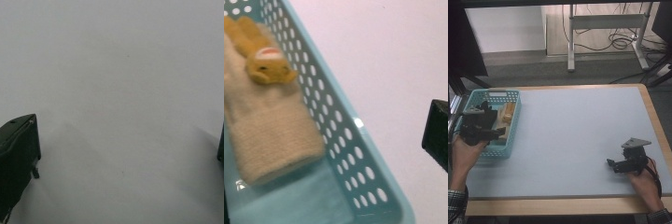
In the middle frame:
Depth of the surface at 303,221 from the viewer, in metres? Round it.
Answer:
I'd estimate 0.18 m.
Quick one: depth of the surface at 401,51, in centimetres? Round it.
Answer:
The depth is 31 cm.
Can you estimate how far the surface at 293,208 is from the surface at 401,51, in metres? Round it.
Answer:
Just about 0.25 m.
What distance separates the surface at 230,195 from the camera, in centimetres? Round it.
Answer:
Close to 17 cm.
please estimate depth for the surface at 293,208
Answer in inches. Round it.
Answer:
About 7 in.
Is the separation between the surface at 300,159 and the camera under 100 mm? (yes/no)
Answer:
No
